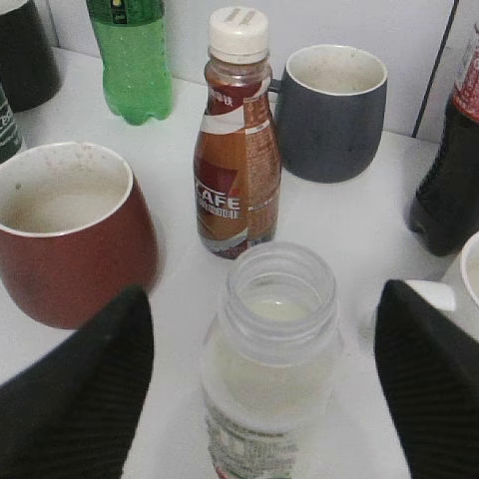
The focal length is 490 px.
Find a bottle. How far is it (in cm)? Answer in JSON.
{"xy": [236, 164], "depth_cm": 28.4}
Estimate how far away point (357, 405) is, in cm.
26.7
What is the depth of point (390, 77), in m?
0.429
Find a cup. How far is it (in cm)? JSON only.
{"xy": [63, 209], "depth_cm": 31.0}
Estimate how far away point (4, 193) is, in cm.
27.3
